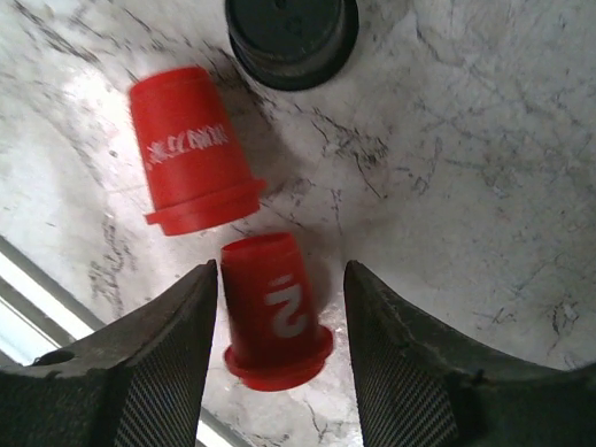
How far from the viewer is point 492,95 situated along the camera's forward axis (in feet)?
0.447

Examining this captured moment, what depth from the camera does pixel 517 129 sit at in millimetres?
139

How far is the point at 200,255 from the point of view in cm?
16.1

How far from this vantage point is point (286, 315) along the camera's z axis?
0.444 feet

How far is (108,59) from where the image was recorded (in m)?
0.140

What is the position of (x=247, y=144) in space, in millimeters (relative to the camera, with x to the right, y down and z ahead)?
(-16, -26, 146)

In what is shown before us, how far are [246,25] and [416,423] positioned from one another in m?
0.082

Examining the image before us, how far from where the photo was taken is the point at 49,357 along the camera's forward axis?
0.239 feet

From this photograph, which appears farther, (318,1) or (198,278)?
(198,278)

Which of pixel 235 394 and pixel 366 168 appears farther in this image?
pixel 235 394

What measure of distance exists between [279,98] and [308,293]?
6.2cm

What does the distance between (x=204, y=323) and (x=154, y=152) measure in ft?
0.158

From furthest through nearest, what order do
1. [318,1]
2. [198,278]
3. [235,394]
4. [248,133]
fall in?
1. [235,394]
2. [248,133]
3. [198,278]
4. [318,1]

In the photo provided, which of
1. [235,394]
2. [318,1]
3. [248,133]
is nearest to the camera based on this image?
[318,1]

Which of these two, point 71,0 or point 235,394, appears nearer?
point 71,0

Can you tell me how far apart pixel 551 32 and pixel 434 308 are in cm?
9.4

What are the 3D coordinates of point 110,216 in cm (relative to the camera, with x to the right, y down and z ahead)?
(-6.6, -0.2, 15.8)

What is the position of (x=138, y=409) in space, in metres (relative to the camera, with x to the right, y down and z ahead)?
(-0.024, 0.028, 0.068)

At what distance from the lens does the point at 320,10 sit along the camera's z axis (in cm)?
9.3

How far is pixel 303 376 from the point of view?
135 mm

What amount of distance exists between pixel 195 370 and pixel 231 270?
1.34 inches

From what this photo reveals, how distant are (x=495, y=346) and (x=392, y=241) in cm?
5.6

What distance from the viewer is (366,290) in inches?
4.54
